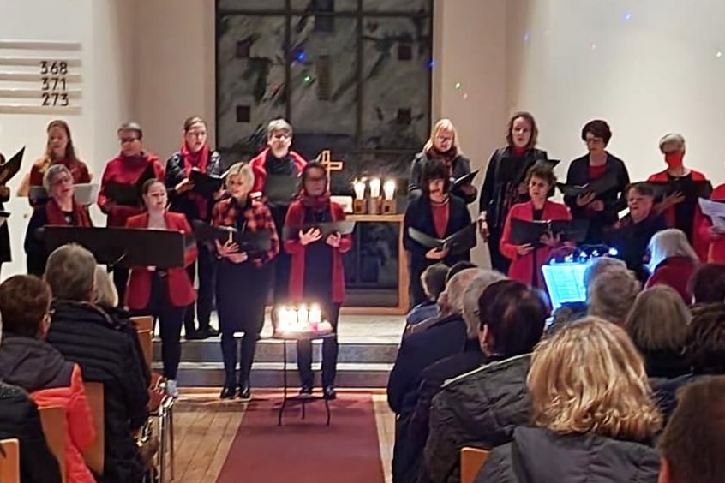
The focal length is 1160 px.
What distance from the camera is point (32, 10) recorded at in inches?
323

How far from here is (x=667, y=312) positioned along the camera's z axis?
3.30m

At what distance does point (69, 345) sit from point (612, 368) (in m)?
2.16

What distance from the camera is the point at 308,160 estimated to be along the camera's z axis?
10191 millimetres

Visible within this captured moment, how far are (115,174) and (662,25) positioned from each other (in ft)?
12.7

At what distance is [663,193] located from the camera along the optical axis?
661 cm

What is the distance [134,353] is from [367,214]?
199 inches

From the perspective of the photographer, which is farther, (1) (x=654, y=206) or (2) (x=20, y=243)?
(2) (x=20, y=243)

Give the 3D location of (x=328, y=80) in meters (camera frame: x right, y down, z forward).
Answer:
(-0.30, -1.42, 10.24)

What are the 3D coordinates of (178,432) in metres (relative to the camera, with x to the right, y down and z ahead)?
(-0.99, 1.03, 6.28)

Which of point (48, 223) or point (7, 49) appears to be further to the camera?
point (7, 49)

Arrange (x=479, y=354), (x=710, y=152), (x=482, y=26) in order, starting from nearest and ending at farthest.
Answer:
(x=479, y=354) → (x=710, y=152) → (x=482, y=26)

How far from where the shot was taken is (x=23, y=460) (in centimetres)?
306

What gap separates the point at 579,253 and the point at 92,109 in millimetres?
3793

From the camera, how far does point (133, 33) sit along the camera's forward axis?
31.9ft

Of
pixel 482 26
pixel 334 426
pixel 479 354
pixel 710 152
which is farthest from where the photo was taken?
pixel 482 26

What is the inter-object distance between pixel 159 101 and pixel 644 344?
282 inches

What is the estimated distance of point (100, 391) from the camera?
3954 mm

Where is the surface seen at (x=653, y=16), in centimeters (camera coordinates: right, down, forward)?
(202, -157, 809)

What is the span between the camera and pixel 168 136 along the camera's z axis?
987 centimetres

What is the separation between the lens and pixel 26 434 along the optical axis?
3.03 metres

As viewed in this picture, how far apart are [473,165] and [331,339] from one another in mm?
3469

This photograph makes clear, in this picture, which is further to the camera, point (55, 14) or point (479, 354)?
point (55, 14)
